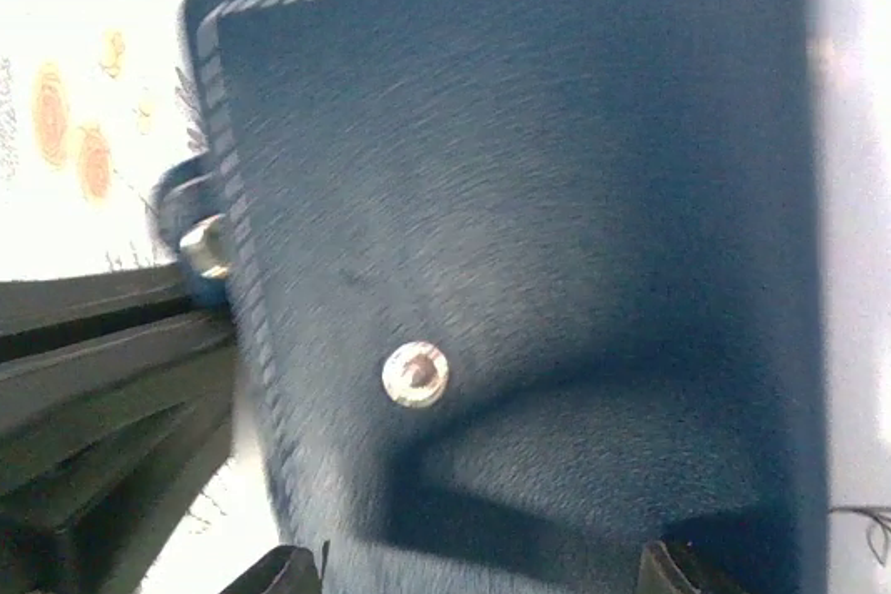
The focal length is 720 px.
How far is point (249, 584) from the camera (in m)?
0.080
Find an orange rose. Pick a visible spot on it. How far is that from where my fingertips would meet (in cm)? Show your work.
Where the fingertips would meet: at (489, 583), depth ≈ 9.5 cm
Orange rose: at (47, 100), depth ≈ 25.1 cm
Forward = object depth - fingertip depth = 25.1 - 9.5 = 15.6 cm
Right of the fingertips ≈ -15.3 cm
Down from the fingertips ≈ -11.4 cm
Distance = √(forward² + right² + down²) = √(15.6² + (-15.3)² + (-11.4)²) = 24.6 cm
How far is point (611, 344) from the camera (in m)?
0.089
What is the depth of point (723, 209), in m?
0.083
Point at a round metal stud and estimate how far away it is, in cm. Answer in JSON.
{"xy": [416, 367], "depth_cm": 9.5}
